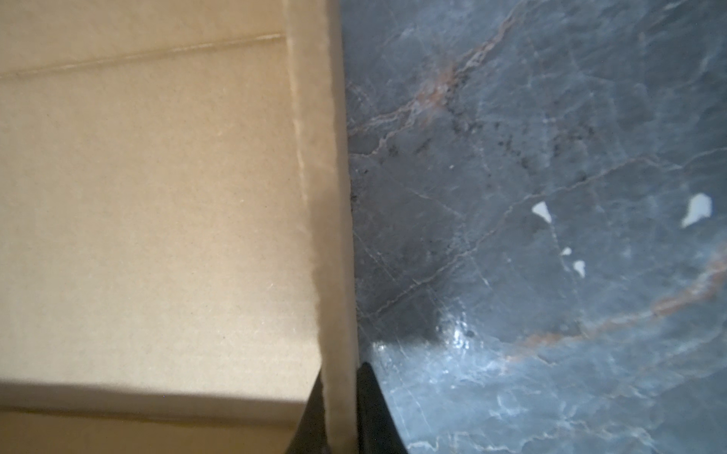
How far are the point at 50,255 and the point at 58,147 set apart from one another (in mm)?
46

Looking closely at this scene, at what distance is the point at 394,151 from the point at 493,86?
0.04m

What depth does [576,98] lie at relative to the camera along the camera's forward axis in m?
0.09

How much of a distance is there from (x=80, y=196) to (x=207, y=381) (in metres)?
0.09

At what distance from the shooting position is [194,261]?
0.10m

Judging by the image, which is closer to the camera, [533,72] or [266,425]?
[533,72]

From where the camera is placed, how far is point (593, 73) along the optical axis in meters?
0.09

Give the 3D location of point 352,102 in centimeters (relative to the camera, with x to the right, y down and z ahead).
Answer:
(-0.5, -4.4, 9.7)

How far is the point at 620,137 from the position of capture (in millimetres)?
93

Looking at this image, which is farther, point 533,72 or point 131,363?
point 131,363

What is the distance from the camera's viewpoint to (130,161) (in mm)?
97

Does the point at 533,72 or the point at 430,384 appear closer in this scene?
the point at 533,72

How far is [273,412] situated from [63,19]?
0.558 feet

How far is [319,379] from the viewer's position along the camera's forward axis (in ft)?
0.26

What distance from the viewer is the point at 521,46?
0.09 m

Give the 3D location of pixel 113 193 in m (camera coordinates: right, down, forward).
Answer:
(-0.104, -0.013, 0.100)

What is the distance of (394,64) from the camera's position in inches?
3.69

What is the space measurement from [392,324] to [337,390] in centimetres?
4.3

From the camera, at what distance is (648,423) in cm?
10.9

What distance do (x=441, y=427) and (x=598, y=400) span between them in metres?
0.06

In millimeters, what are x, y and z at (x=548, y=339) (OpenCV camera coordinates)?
(73, 42, 106)
